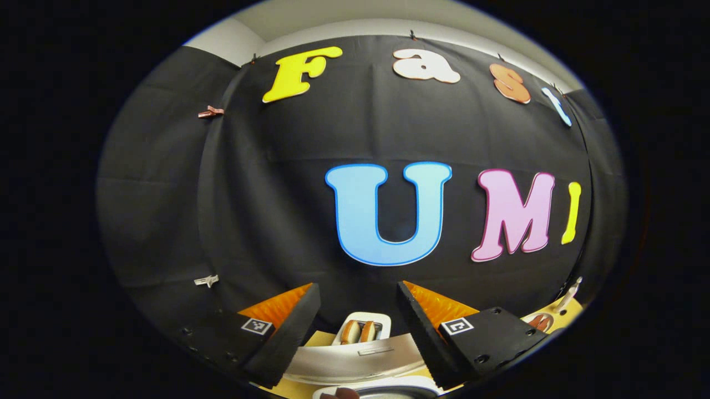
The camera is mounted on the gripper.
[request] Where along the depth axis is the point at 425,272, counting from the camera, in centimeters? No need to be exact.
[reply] 42 cm.
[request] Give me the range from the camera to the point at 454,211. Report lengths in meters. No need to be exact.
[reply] 0.41 m.
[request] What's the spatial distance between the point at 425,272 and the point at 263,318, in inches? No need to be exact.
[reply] 18 in.
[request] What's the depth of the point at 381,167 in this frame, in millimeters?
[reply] 447 mm.
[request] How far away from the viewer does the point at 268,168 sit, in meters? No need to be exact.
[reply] 0.49 m.
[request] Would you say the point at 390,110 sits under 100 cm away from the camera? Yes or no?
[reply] Yes.
